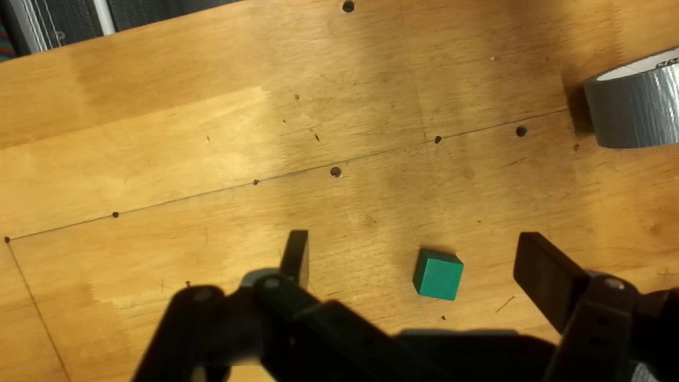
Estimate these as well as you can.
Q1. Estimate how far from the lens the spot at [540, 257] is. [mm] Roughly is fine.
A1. 140 mm

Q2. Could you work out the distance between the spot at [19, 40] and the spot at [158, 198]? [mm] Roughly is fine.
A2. 1096 mm

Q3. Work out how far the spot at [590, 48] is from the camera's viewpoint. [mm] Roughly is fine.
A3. 314 mm

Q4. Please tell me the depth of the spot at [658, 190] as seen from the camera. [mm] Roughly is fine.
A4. 337 mm

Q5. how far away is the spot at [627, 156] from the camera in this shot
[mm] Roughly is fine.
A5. 331 mm

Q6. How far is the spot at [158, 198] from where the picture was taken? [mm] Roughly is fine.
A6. 339 mm

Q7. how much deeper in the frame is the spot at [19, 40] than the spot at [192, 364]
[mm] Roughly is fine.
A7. 975 mm

